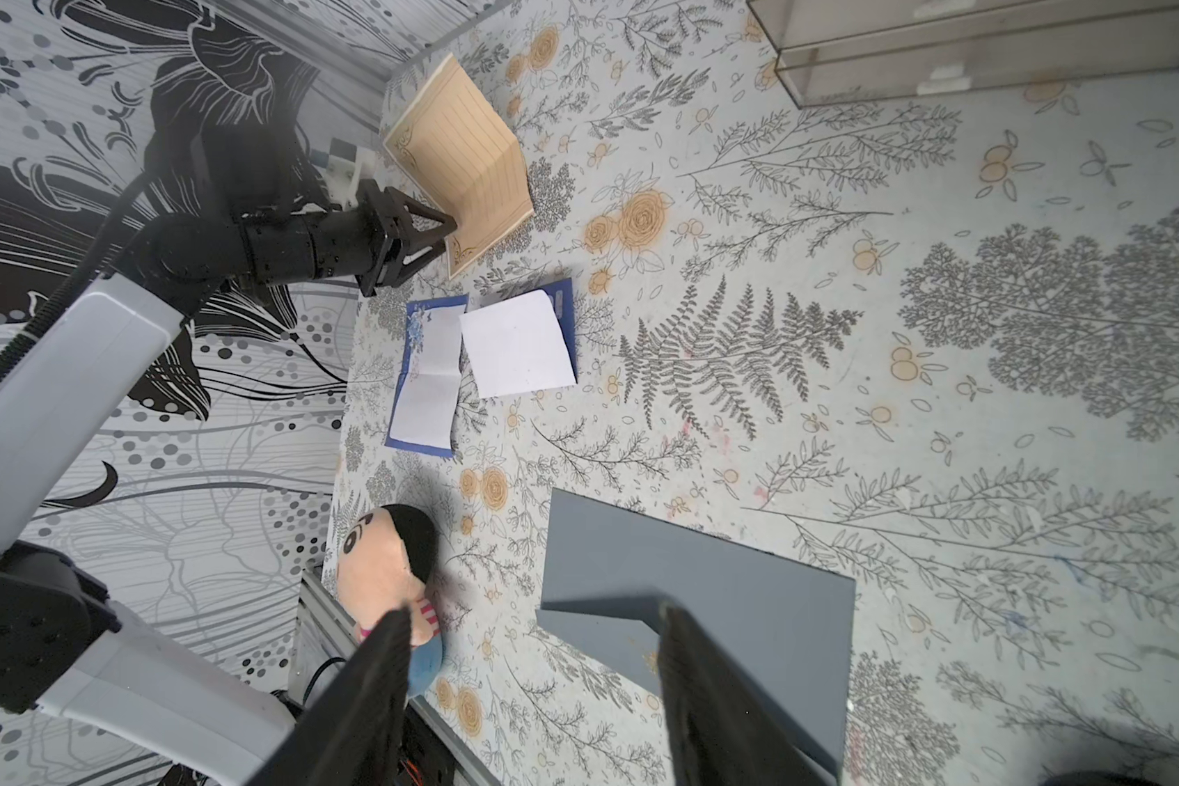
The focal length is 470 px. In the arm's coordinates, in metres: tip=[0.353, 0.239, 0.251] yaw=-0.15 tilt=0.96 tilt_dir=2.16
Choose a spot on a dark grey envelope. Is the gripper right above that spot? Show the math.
Dark grey envelope: at (774, 607)
Going straight down, the gripper lands at: (829, 528)
Offset right in the image ≈ -0.033 m
Offset up in the image ≈ -0.044 m
Image right, in the arm's axes = (cos(yaw), sin(yaw)) = (cos(-0.15), sin(-0.15)) = (0.989, -0.149)
Image up, in the arm's axes = (-sin(yaw), cos(yaw)) = (0.149, 0.989)
Move = offset right · image right + offset up · image up = -0.033 · (0.989, -0.149) + (-0.044) · (0.149, 0.989) = (-0.039, -0.039) m
Target = tip + move = (0.353, 0.239) + (-0.039, -0.039) = (0.314, 0.200) m
Length of the move = √((-0.039)² + (-0.039)²) = 0.055 m
Lined up (within 0.02 m)? 0.055 ≥ 0.02, so no
